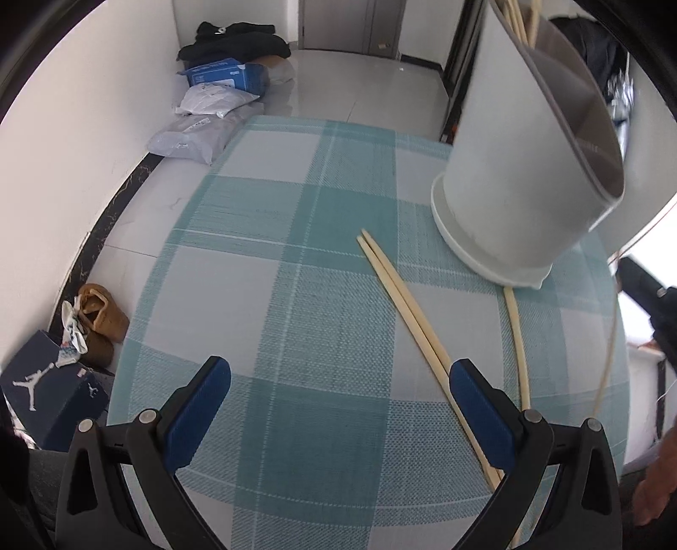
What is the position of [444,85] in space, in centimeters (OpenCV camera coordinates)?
(78.9, -150.0, 136.6)

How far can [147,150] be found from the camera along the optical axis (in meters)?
0.72

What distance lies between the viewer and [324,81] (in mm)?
1177

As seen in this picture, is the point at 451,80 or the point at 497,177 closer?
the point at 497,177

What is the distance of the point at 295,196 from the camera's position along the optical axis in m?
0.18

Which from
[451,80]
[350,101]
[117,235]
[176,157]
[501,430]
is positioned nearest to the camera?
[501,430]

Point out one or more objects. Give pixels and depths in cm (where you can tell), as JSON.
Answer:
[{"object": "shoe box", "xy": [47, 389]}, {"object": "white utensil holder", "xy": [521, 161], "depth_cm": 8.9}]

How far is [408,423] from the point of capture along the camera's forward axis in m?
0.12

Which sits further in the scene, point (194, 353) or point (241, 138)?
point (241, 138)

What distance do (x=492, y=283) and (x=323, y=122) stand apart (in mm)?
222

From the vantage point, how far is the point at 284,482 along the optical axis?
0.10 meters

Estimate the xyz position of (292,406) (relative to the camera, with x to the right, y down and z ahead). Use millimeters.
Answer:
(-23, 60, 121)

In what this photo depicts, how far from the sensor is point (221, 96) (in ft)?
2.46

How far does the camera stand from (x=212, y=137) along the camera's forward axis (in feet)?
2.31

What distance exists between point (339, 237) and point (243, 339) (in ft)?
0.29

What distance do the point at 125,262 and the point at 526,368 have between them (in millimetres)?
932

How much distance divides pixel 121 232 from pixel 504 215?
1010 mm

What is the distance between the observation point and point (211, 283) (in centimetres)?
14.7
